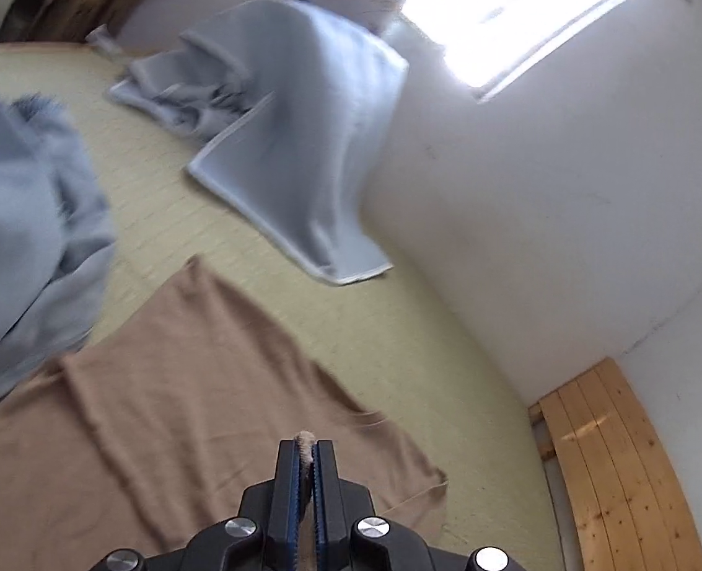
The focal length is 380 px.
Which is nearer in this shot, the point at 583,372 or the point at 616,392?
the point at 616,392

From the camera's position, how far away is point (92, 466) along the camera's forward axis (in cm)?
19.9

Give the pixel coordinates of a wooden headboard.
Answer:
(625,520)

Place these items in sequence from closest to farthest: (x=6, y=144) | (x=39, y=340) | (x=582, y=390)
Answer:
(x=39, y=340)
(x=6, y=144)
(x=582, y=390)

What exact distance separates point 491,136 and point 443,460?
3.171ft

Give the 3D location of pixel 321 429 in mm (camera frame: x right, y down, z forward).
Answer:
(-33, 166, 417)

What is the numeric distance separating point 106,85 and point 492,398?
1311 mm

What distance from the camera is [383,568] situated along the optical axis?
59 millimetres

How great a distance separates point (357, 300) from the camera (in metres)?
0.751

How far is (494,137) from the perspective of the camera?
109.8 centimetres

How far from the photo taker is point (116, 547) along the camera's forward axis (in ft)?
0.561

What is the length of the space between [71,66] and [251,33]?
0.403m

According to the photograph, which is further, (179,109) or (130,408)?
(179,109)

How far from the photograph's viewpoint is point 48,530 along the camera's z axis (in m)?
0.144

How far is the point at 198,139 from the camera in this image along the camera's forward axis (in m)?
0.682

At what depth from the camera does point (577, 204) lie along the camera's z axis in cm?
114.1

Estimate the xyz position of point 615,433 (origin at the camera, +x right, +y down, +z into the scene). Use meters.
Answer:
(0.990, 0.469, 1.072)

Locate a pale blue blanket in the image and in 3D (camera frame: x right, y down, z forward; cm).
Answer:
[309,129], at (-7.5, -32.0, 73.2)

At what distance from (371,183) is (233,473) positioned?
41.16 inches
